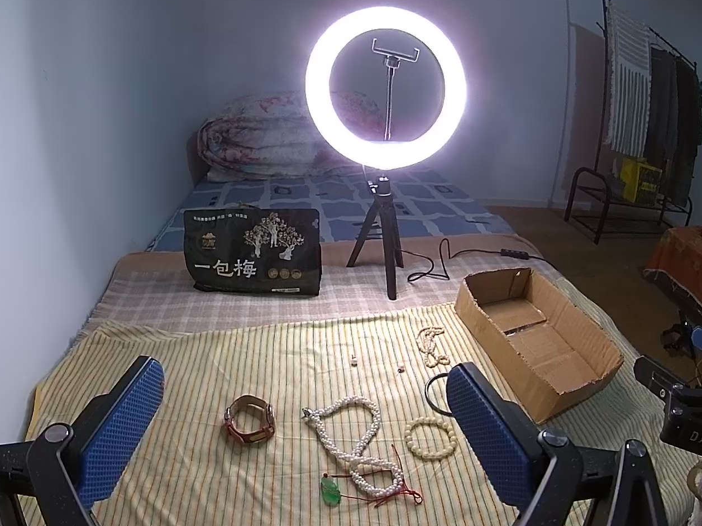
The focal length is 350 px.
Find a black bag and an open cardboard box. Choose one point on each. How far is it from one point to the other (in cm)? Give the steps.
Black bag: pixel (253, 258), depth ≈ 57.6 cm
Open cardboard box: pixel (567, 325), depth ≈ 42.6 cm
Gap across the image ≈ 52.1 cm
Depth gap = 57.6 − 42.6 = 15.0 cm
Straight-line distance = √(gap across the image² + depth gap²) = √(52.1² + 15.0²) = 54.2 cm
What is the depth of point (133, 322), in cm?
52.7
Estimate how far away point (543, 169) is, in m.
1.81
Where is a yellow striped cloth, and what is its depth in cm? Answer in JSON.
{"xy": [200, 514], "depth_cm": 26.2}
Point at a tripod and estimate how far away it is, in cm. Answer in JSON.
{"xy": [386, 223], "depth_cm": 57.1}
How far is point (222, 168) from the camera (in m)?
1.26
